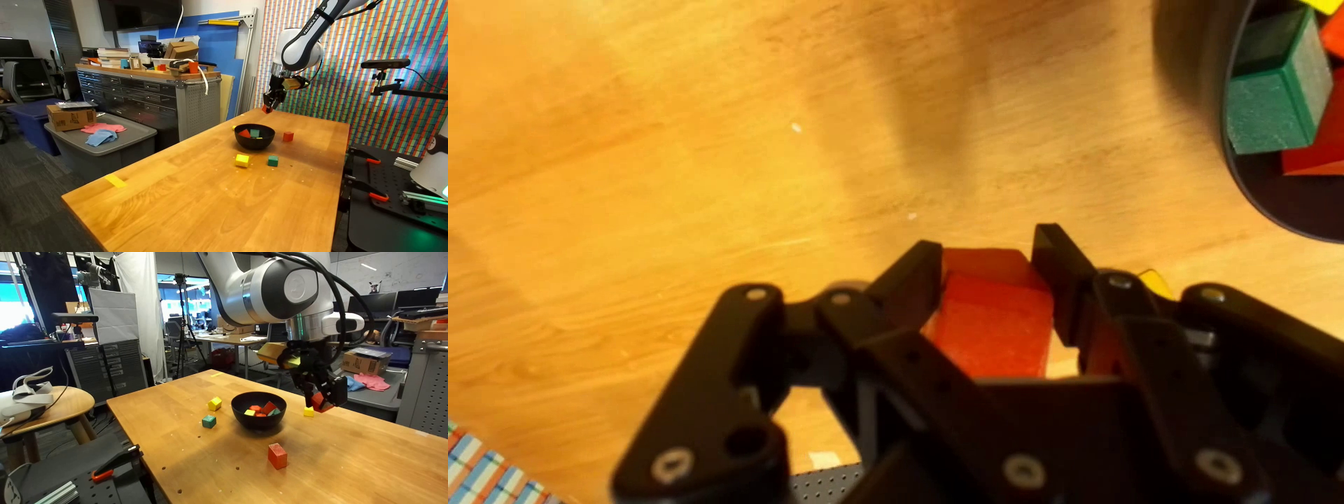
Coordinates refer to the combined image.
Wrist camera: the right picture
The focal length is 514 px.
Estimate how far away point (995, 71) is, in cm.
22.9
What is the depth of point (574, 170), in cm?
26.1
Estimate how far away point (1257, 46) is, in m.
0.200
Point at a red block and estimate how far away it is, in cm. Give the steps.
Position in the image: (997, 330)
Edge pixels: (937, 311), (1052, 314)
Span in the image = √((1052 − 937)² + (314 − 311)²) = 115 px
True span ≈ 3.2 cm
Distance = focal length × true span / span in the image = 514 × 3.2 / 115 = 14.3 cm
